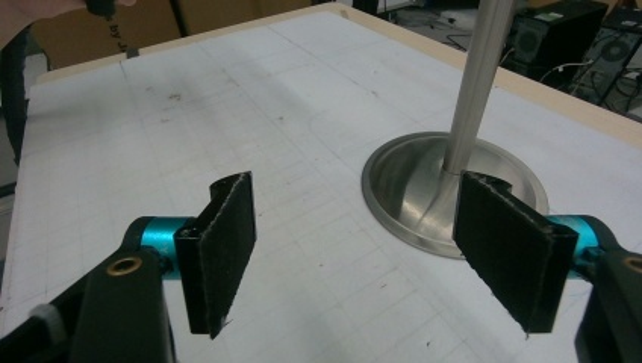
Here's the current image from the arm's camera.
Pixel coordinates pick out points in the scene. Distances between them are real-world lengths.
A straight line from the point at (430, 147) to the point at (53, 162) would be 0.4 metres long.
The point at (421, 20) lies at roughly 2.8 metres from the camera.
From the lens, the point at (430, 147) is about 0.3 metres away.
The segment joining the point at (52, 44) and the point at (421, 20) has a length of 2.6 metres.
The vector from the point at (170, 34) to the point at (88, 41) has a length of 0.4 metres.
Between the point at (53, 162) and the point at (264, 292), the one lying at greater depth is the point at (53, 162).
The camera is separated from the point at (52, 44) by 1.6 metres.
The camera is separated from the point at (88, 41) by 1.6 metres.
